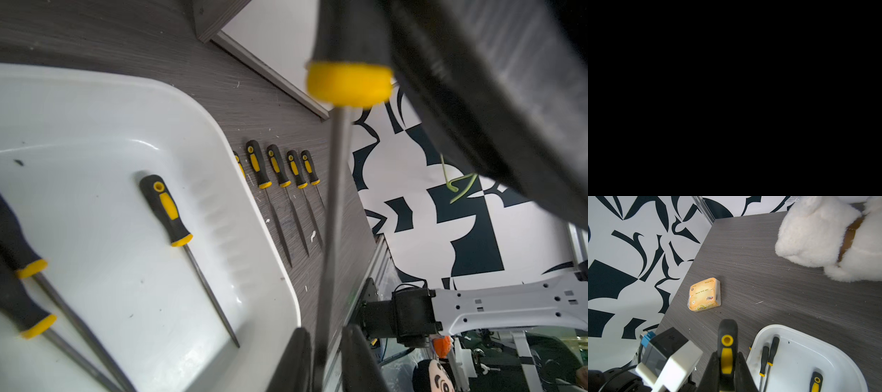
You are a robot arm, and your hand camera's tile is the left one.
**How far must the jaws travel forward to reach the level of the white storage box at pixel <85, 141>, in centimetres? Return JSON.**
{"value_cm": 11.5}

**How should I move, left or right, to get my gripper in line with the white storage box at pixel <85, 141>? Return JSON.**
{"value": "left"}

